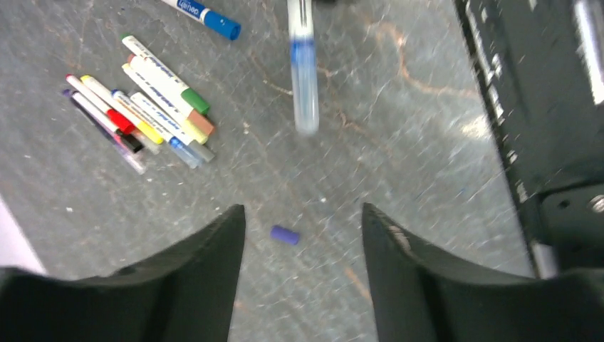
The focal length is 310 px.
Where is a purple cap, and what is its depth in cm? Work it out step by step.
Location: (282, 233)
Edges: (271, 230), (298, 240)
Size in pixels = √((298 − 271)² + (240 − 230)²) = 29 px
Actual size ≈ 3.2 cm
Depth = focal length × actual size / size in pixels = 310 × 3.2 / 29 = 34.2 cm
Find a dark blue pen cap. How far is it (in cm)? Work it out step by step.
Location: (216, 21)
Edges: (205, 16), (239, 33)
Size in pixels = √((239 − 205)² + (33 − 16)²) = 38 px
Actual size ≈ 3.4 cm
Depth = focal length × actual size / size in pixels = 310 × 3.4 / 38 = 27.7 cm
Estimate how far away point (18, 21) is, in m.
0.377
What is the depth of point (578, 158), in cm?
23.2
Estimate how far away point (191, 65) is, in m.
0.318
